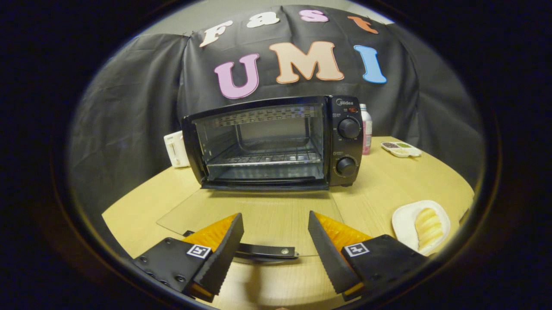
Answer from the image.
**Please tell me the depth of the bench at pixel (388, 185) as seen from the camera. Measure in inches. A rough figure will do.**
10 inches

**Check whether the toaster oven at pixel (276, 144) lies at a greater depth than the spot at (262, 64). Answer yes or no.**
no

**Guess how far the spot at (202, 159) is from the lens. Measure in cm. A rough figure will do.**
27 centimetres

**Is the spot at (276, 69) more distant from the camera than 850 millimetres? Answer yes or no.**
no

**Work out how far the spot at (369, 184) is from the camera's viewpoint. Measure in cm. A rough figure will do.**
28 centimetres

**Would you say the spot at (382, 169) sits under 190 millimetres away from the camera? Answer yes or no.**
no

